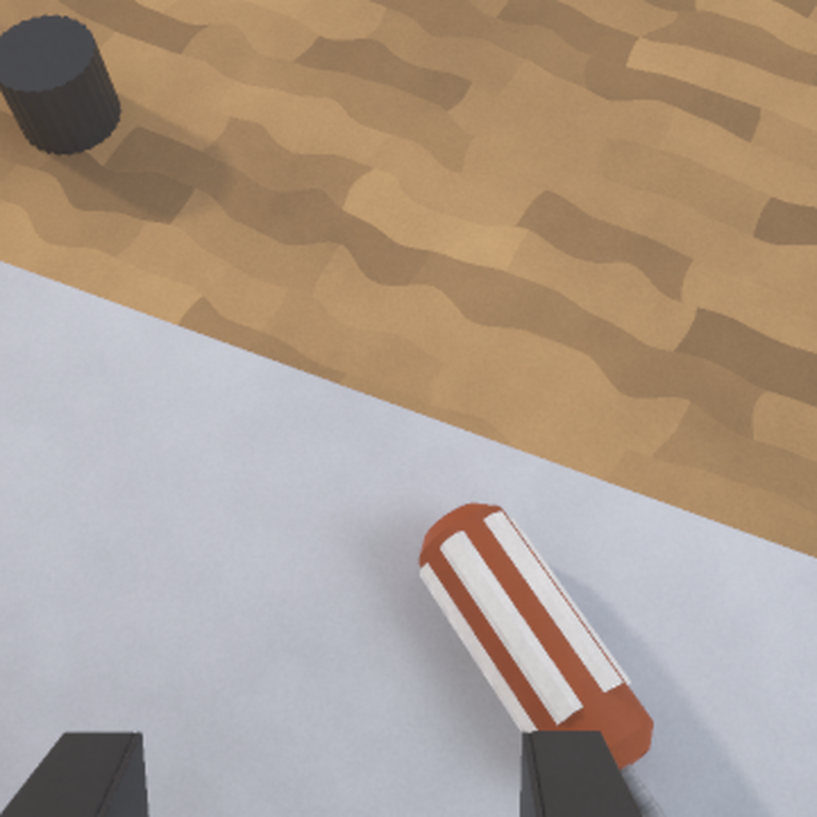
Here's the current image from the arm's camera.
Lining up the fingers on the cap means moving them 67 mm left and 79 mm up.
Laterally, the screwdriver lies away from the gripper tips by 27 mm right.
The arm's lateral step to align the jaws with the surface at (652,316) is 57 mm right.
